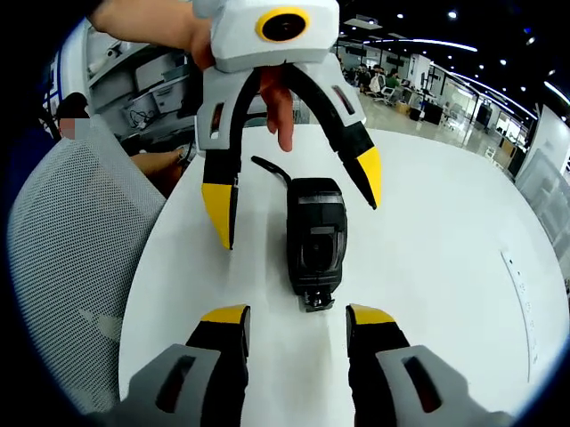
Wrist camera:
[request] Give me the depth of the spot at pixel (379, 294). Write numbers in words.
[reply] sixteen centimetres
[request] Give me the depth of the spot at pixel (175, 222). Write numbers in words.
[reply] twenty-two centimetres
[request] Give me the depth of the spot at pixel (196, 196). Write numbers in words.
[reply] twenty-six centimetres
[request] Give me the depth of the spot at pixel (153, 251). Write numbers in words.
[reply] nineteen centimetres
[request] Give me the depth of the spot at pixel (244, 84). Write numbers in words.
[reply] ten centimetres
